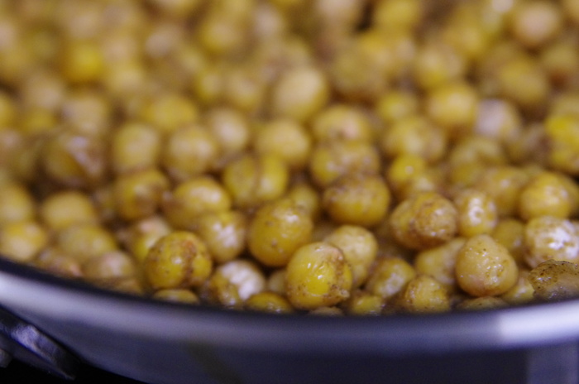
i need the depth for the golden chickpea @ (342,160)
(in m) ~0.126 m
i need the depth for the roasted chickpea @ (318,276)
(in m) ~0.106 m
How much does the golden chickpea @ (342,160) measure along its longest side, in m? ~0.011 m
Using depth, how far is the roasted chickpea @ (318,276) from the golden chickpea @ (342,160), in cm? ~2.6 cm
